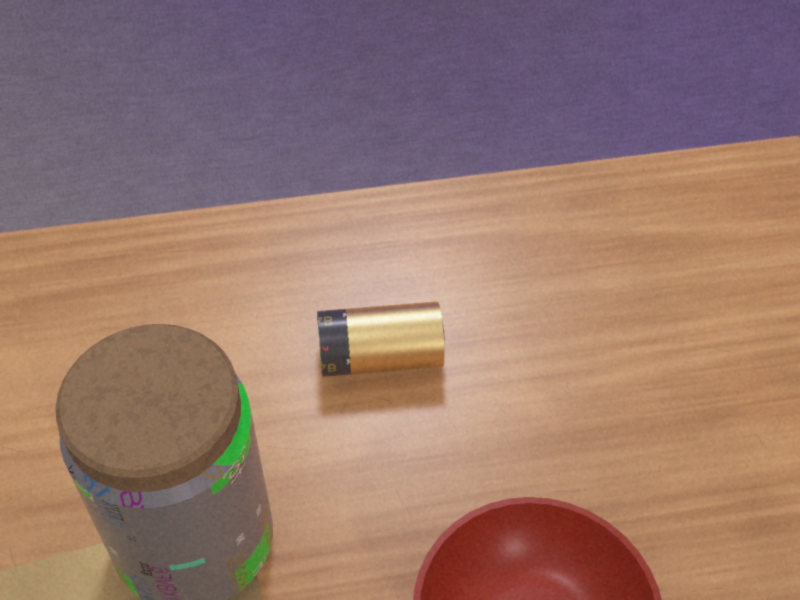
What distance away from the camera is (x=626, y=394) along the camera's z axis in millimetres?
564

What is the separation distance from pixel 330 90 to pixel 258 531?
1.58 m

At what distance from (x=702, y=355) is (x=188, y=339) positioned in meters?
0.28

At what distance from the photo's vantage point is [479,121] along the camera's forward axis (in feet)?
6.37

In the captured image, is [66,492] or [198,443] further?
[66,492]

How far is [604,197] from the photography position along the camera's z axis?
2.112ft

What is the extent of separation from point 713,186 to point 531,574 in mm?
268

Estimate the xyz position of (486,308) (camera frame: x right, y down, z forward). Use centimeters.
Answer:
(4.6, 0.4, 59.6)

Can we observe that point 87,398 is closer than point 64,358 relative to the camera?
Yes

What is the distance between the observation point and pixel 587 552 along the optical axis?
495 mm

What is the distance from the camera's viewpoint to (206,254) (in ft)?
2.03

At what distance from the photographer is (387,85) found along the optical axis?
2.00 meters

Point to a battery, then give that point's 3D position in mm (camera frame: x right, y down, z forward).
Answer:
[381, 338], at (-9, 19, 547)

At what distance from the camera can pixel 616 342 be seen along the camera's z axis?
583mm

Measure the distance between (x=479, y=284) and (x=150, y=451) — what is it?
0.25 metres

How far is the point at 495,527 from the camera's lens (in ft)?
1.63

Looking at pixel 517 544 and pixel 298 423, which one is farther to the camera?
pixel 298 423

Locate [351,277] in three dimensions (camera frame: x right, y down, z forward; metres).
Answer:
(-0.026, -0.012, 0.608)
